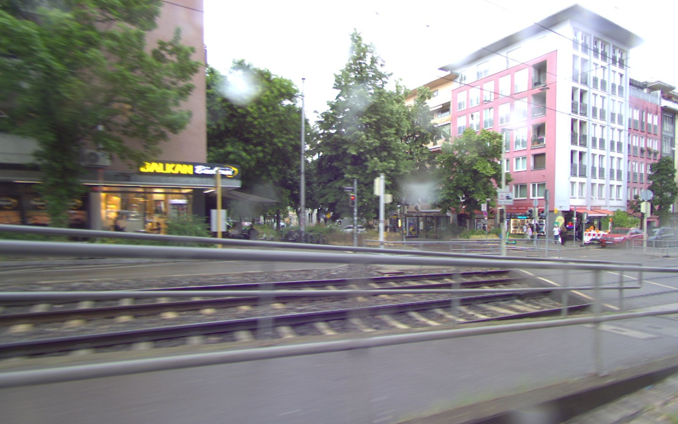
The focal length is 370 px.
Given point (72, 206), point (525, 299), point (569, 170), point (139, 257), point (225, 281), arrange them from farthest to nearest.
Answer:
point (569, 170)
point (72, 206)
point (139, 257)
point (225, 281)
point (525, 299)

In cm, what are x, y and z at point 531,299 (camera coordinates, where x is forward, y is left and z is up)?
(859, -453, -198)

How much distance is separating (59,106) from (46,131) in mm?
1828

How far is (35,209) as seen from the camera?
647 inches

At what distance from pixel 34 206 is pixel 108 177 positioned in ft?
10.9

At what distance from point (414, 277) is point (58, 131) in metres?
13.0

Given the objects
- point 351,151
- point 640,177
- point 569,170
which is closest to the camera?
point 351,151

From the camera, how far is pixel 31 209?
16.4 meters

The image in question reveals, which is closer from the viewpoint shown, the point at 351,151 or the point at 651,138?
the point at 351,151

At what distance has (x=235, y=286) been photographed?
28.9 feet

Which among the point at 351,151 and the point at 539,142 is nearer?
the point at 351,151

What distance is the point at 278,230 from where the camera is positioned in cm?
3425

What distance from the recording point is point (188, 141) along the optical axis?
62.2ft

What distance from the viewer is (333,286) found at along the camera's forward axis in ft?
31.8

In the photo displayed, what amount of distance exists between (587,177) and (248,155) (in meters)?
33.5

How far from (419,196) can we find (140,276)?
4052 centimetres

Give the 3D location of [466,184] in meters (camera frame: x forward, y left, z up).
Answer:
(33.99, -11.72, 2.45)

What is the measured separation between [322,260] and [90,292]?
8.82 meters

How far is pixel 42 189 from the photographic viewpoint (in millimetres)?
13576

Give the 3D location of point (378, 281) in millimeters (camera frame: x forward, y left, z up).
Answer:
(10635, -1123, -1908)

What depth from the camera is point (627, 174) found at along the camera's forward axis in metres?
42.4

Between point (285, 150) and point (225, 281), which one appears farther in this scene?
point (285, 150)

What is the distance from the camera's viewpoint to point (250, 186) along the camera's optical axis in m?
28.8
